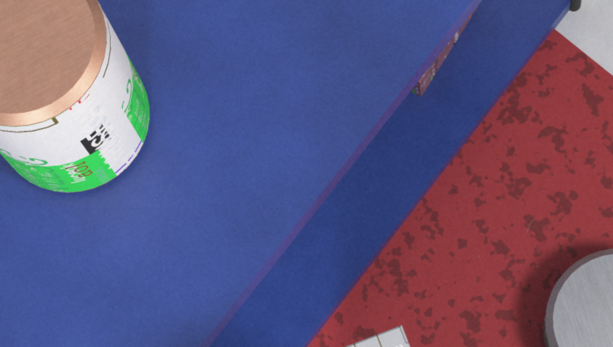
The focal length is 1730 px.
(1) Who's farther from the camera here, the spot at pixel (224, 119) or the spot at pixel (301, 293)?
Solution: the spot at pixel (301, 293)
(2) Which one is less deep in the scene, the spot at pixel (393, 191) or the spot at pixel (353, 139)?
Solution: the spot at pixel (353, 139)
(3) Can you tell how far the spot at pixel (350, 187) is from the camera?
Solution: roughly 1014 mm
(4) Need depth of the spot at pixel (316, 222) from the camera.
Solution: roughly 1010 mm
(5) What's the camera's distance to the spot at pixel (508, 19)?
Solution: roughly 1034 mm
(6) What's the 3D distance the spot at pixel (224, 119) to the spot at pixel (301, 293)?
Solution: roughly 203 mm
